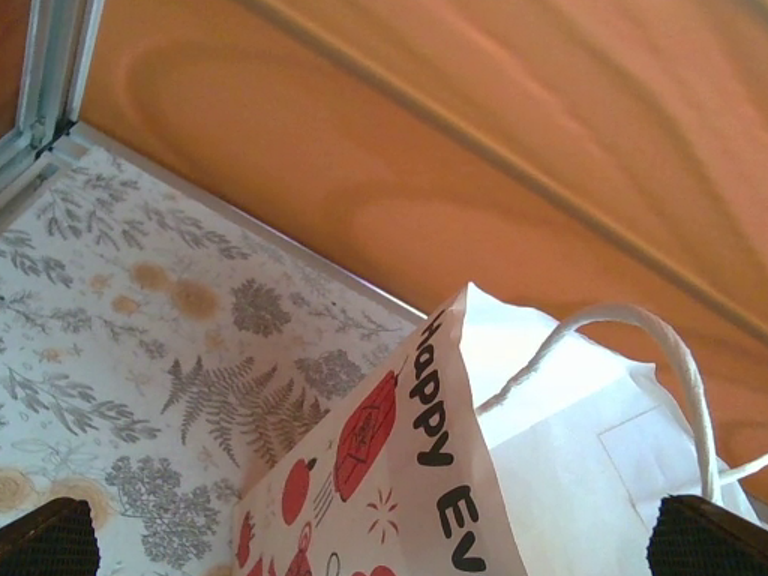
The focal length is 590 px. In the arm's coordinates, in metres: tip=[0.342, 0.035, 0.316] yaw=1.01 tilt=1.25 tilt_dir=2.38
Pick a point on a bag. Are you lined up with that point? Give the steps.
Bag: at (386, 566)
Where the gripper would land if it went straight down: below the picture
Error right in the picture ≈ 0.067 m
Error up in the picture ≈ 0.036 m
Picture right, in the arm's axes = (cos(yaw), sin(yaw)) = (cos(1.01), sin(1.01)) = (0.532, 0.847)
Picture up, in the arm's axes = (-sin(yaw), cos(yaw)) = (-0.847, 0.532)
Move = error right · picture right + error up · picture up = 0.067 · (0.532, 0.847) + 0.036 · (-0.847, 0.532) = (0.005, 0.076) m
Goal = tip + move = (0.342, 0.035) + (0.005, 0.076) = (0.347, 0.111) m
Length of the move = √(0.005² + 0.076²) = 0.076 m
Lined up (within 0.02 m)? 0.076 ≥ 0.02, so no
